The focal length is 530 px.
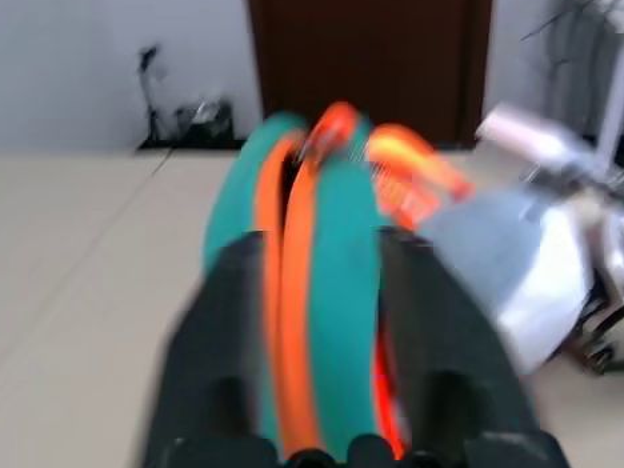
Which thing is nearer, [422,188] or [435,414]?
[435,414]

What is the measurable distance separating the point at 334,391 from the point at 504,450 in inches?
3.25

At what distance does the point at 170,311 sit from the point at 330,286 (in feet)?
1.246

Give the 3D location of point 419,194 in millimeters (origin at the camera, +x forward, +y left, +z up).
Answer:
(247, -49, 18)

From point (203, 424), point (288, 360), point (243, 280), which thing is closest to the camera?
point (203, 424)

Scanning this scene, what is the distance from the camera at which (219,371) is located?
3.27 inches

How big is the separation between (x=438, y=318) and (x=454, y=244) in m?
0.105

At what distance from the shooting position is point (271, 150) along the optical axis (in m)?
0.215

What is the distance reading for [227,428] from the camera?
7.8 cm

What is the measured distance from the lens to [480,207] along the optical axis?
20.5 cm

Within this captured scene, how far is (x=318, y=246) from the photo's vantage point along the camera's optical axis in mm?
176

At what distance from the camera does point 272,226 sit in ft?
0.596

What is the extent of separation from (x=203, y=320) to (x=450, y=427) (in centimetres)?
4.5

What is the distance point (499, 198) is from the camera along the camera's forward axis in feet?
0.680

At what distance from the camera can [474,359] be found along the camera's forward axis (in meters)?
0.085

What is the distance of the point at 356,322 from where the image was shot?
165mm

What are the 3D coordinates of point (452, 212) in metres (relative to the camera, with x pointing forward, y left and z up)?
(0.210, -0.055, 0.008)

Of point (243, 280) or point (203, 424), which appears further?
point (243, 280)

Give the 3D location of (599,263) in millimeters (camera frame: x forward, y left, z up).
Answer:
(270, -144, -15)

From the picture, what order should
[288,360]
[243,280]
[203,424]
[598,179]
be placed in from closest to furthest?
1. [203,424]
2. [243,280]
3. [288,360]
4. [598,179]

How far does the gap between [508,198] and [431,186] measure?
0.164 ft

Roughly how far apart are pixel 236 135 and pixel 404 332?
2.419 meters

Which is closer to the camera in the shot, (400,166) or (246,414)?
(246,414)
